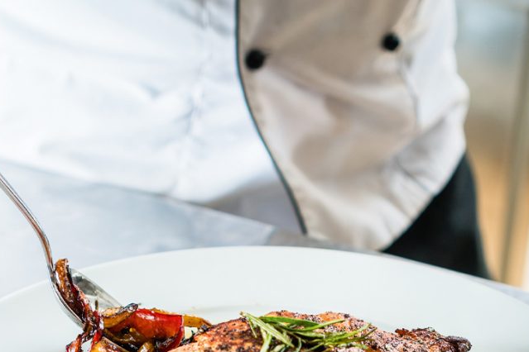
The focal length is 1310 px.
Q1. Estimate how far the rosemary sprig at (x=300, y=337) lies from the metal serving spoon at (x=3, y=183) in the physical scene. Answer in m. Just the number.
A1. 0.14

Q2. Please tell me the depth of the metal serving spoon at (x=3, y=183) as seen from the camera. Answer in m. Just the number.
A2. 0.56

